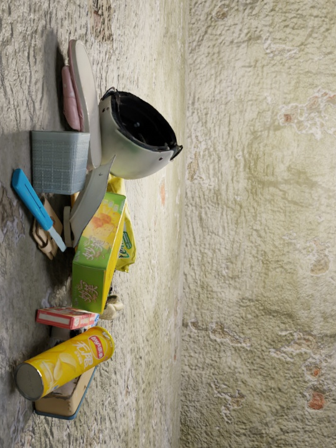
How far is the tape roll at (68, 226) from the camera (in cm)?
118.7
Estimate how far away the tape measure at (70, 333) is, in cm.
116.0
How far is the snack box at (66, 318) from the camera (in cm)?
113.7
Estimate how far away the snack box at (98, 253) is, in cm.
118.9
